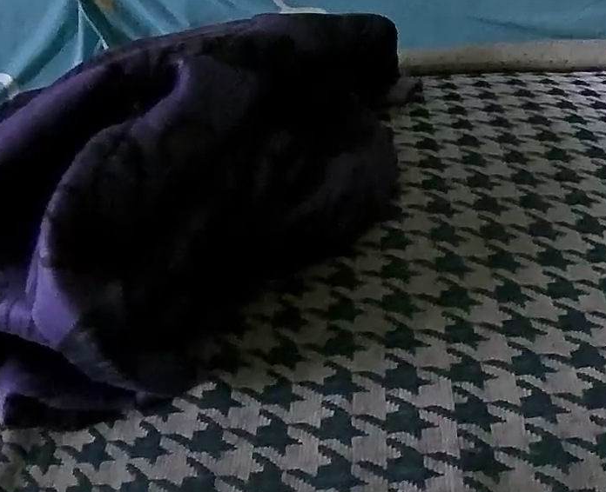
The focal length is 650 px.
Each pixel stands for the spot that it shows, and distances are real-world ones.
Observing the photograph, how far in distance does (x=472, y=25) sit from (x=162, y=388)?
15.50 inches

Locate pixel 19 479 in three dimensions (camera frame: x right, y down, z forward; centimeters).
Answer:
(-11.4, 8.7, 22.8)

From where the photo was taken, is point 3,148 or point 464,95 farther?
point 464,95

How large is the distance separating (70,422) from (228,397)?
0.070m

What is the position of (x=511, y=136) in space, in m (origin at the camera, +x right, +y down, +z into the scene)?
(0.123, -0.070, 0.375)

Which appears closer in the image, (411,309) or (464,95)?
(411,309)

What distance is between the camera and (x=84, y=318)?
0.651 ft

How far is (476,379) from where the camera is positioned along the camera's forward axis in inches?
9.17

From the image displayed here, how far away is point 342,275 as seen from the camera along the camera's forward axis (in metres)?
0.298

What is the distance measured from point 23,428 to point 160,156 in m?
0.129

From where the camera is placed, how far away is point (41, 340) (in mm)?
215

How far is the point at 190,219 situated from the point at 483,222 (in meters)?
0.148

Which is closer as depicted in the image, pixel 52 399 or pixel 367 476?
pixel 367 476

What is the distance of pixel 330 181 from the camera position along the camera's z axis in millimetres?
308

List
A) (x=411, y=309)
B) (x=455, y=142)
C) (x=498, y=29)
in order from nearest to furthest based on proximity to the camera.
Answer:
(x=411, y=309) → (x=455, y=142) → (x=498, y=29)

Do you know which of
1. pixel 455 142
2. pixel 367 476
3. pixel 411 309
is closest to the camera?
pixel 367 476

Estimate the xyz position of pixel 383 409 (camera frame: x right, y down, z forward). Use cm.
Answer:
(2.9, 5.9, 22.8)

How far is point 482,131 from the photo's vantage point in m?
0.383

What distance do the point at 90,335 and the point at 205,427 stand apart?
63mm

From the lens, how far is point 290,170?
296 mm

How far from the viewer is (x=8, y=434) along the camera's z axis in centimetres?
24.8

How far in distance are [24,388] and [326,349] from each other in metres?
0.123

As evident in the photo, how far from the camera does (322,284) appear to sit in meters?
0.297
